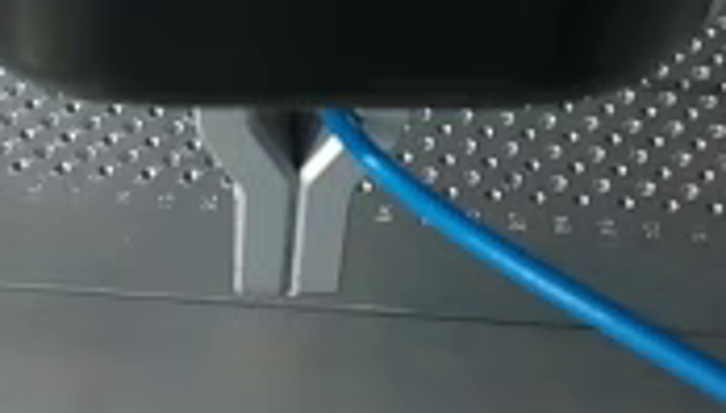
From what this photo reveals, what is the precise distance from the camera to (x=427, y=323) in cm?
54.4

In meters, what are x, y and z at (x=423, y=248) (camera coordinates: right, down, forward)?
(0.026, 0.019, 0.571)

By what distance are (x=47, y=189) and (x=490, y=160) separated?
0.21 m

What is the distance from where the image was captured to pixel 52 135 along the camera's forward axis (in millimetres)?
587

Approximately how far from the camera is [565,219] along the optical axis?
59.2 cm

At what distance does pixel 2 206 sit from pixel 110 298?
0.07 metres

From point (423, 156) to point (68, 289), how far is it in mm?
181

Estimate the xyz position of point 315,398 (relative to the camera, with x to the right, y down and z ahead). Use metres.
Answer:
(-0.019, 0.078, 0.513)

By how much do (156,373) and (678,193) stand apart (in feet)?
0.85

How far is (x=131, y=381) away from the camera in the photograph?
507 mm

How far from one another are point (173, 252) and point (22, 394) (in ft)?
0.31

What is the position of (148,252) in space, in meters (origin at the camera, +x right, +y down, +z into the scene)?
(-0.094, 0.020, 0.549)

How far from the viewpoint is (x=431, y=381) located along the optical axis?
0.53m

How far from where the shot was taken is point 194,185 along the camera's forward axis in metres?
0.58

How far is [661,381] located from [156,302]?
0.21 metres

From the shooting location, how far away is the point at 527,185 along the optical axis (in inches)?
23.71

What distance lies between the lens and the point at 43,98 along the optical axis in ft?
1.98

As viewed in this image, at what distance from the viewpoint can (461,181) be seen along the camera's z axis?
0.60 metres
